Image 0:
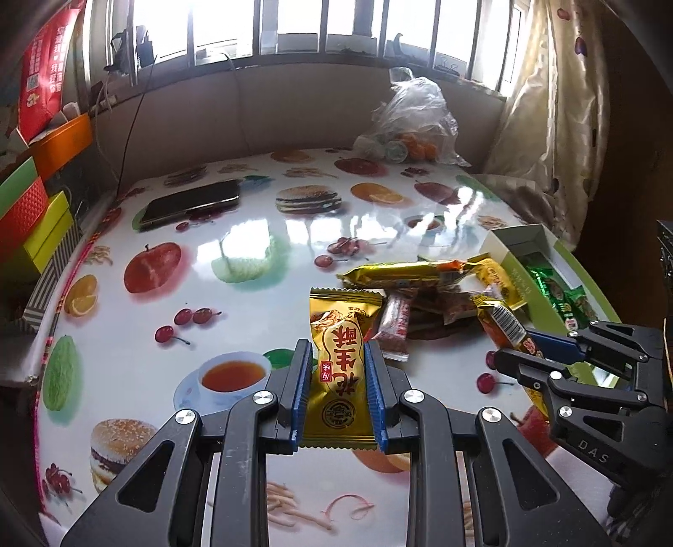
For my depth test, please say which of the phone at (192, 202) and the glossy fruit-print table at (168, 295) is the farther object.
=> phone
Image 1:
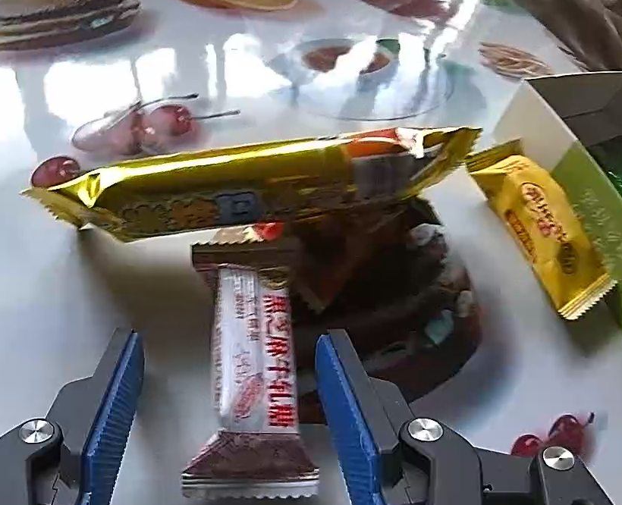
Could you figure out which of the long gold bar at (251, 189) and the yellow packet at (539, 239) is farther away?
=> yellow packet
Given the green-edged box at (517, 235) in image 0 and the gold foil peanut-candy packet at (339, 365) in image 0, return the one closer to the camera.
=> gold foil peanut-candy packet
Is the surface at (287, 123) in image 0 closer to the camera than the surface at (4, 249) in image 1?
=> No.
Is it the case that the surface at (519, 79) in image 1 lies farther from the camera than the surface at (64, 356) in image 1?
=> Yes.
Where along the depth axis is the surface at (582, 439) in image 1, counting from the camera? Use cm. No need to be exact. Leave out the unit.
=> 14
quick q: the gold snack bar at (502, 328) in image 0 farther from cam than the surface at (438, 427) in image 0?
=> Yes.
